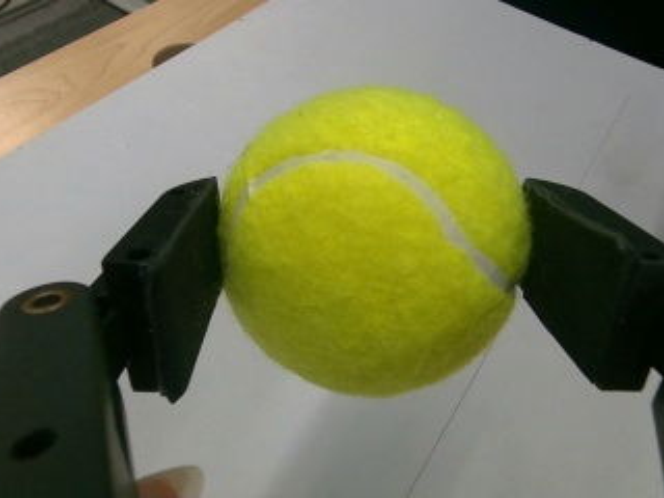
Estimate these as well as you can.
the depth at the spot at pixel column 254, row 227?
9.3 cm.
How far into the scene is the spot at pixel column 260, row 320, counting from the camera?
9.8 cm.
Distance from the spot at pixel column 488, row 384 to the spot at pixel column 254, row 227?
17.5 cm.
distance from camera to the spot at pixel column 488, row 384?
22.2 cm.
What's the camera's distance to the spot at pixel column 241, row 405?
20.8 cm.
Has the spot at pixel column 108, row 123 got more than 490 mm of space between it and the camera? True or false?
False.
